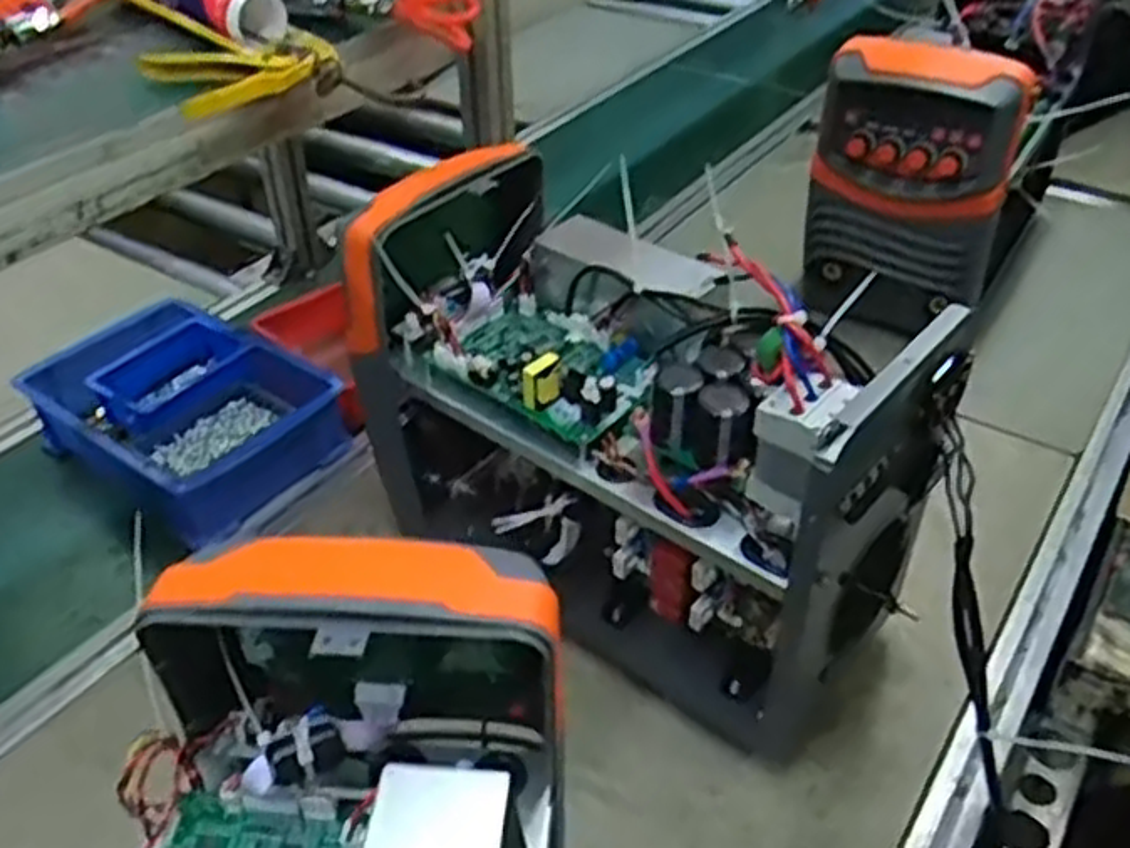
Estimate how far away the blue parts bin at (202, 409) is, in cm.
105.0
